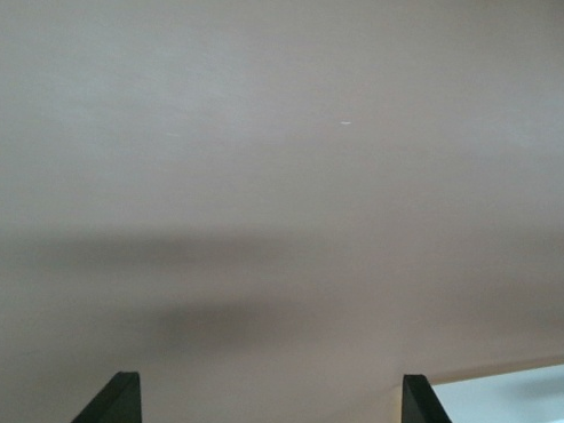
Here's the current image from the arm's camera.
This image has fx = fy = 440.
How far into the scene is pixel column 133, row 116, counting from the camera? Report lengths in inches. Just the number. 15.4
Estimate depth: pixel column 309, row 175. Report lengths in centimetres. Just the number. 43.8
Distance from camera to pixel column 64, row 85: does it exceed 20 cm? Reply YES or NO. YES
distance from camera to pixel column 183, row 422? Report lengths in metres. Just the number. 0.436
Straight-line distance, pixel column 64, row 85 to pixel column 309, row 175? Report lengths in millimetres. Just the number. 228
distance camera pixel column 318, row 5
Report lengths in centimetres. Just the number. 42.0
